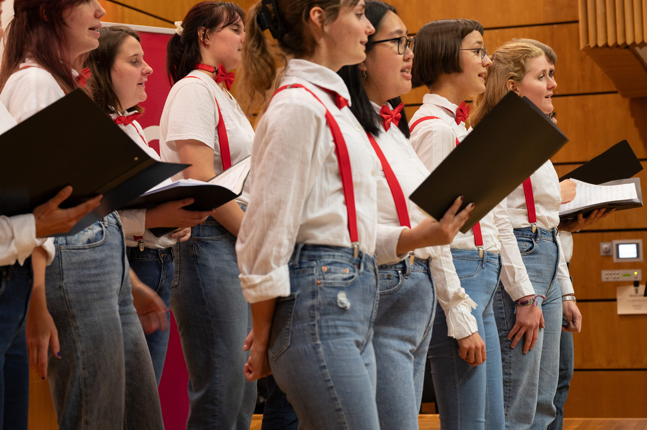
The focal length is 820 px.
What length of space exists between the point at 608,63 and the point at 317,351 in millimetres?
3937

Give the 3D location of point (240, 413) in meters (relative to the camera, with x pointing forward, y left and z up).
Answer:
(2.28, 0.23, -0.55)

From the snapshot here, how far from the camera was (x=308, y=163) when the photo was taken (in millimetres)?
1443

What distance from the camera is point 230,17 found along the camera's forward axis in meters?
2.47

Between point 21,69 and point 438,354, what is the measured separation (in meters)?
1.18

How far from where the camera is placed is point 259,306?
144cm

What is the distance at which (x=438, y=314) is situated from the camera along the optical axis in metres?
2.07

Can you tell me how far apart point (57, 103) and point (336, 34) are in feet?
1.94

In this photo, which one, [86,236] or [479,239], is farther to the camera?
[479,239]

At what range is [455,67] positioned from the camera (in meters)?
2.49

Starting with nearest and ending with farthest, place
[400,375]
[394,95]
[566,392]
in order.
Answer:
[400,375], [394,95], [566,392]

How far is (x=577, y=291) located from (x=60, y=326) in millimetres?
4324

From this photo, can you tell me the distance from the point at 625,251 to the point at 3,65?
442 cm

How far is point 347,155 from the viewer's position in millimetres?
1501

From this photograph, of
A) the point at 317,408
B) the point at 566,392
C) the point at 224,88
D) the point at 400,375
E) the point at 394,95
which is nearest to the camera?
the point at 317,408

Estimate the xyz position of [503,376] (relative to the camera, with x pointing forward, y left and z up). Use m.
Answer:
(2.46, -0.53, -0.48)

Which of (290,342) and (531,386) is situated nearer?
(290,342)

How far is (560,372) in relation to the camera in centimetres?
339

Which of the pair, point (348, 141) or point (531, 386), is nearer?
point (348, 141)

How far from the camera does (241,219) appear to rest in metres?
2.08

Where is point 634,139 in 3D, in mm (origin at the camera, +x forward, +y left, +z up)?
(5328, -2011, 491)

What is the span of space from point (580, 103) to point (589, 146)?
0.29m

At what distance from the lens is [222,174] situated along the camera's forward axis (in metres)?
1.99
